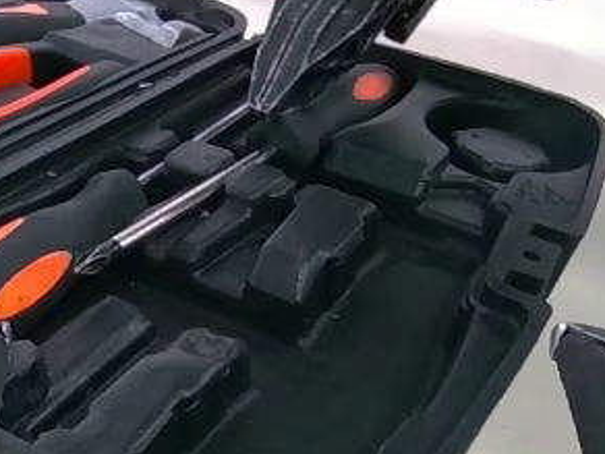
### What's the straight distance from the point at (220, 7) over to the point at (558, 297), in centimeters? Answer in a sentence.
My estimate is 19.3 cm.

### the depth at the point at (558, 297), in centimeters? Answer in a sentence.
I'd estimate 25.0 cm.

### Of the point at (233, 274) and the point at (247, 148), which sits deeper in the scene? Answer in a sentence.
The point at (247, 148) is further.

### Which of the point at (332, 256) and the point at (220, 7) is at the greater distance from the camera? Answer in a sentence.
The point at (220, 7) sits farther back.

